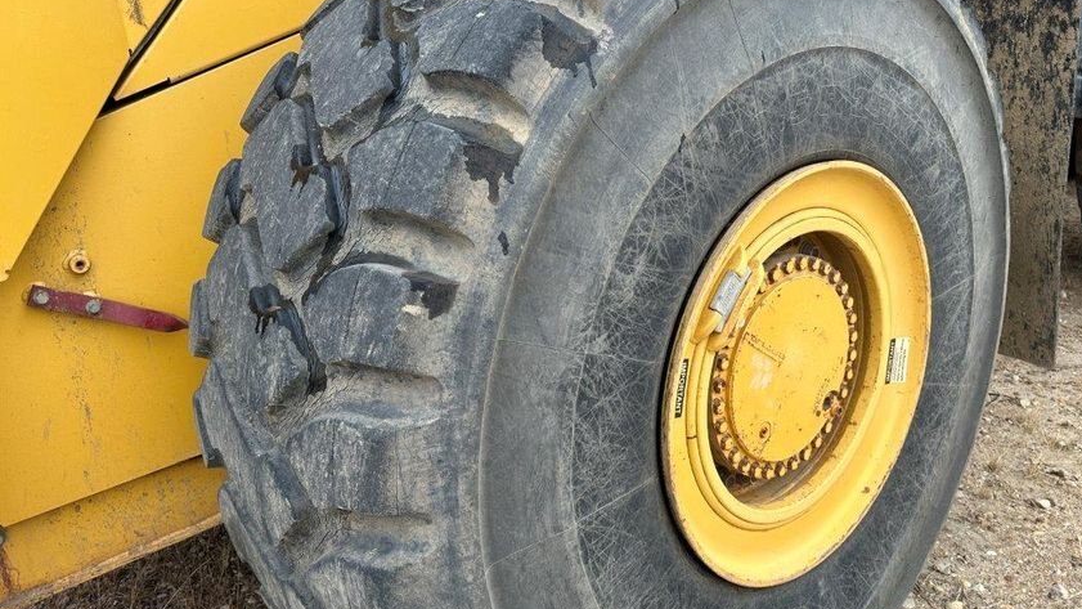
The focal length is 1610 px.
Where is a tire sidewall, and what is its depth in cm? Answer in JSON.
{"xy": [615, 331], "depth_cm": 251.5}
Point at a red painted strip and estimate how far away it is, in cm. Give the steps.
Pixel: (103, 309)
Edge pixels: (28, 295), (185, 326)
Span in pixels = √((185 - 28)² + (326 - 295)²) = 160 px
Physical span ≈ 26.5 cm
Depth = focal length · physical span / span in pixels = 1610 · 26.5 / 160 = 266.7 cm
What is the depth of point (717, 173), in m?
2.611
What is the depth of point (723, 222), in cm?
264.4
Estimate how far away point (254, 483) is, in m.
2.449
